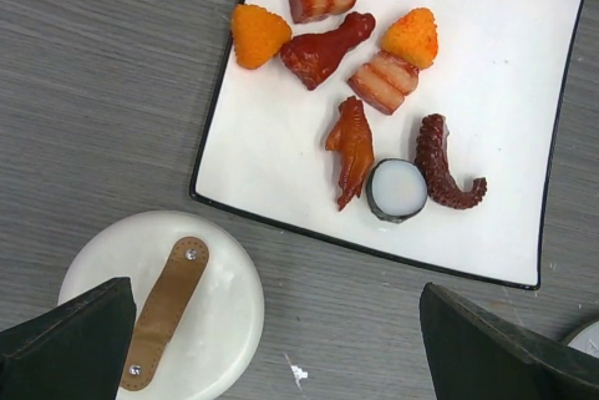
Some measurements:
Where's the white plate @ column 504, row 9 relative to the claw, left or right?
Right
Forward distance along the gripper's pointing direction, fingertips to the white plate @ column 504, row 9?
231 millimeters
